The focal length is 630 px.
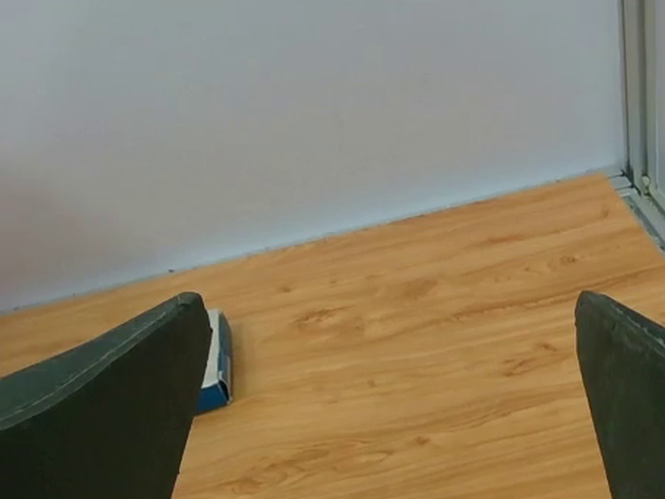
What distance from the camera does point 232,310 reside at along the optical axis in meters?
0.73

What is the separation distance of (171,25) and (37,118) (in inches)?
7.81

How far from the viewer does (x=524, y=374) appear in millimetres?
529

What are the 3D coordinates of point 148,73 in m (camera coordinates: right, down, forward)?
(-0.204, -0.196, 0.714)

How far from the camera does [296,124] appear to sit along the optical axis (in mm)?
744

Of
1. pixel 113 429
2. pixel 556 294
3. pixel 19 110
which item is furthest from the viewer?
pixel 19 110

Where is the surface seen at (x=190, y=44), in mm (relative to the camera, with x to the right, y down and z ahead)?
(-154, -224, 694)

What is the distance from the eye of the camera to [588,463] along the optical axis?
44.5 centimetres

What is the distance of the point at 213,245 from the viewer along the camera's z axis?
2.756ft

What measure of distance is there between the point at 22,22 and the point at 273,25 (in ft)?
0.87

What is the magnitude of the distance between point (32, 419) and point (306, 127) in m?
0.68

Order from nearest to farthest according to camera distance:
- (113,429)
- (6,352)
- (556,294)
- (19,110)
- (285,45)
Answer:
(113,429) < (556,294) < (285,45) < (19,110) < (6,352)

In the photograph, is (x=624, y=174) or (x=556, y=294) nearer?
(x=556, y=294)

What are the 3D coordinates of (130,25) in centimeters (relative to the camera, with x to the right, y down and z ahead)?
(-21.5, -24.0, 68.6)

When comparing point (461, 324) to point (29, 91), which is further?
point (29, 91)

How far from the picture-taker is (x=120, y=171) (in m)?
0.78

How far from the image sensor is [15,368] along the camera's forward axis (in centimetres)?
76.2

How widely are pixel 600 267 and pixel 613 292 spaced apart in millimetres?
39

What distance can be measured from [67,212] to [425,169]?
0.45m

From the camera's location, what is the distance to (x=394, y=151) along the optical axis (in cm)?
76.0

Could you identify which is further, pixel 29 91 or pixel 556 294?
pixel 29 91

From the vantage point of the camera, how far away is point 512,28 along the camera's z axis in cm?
67.4

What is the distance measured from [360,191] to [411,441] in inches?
14.34
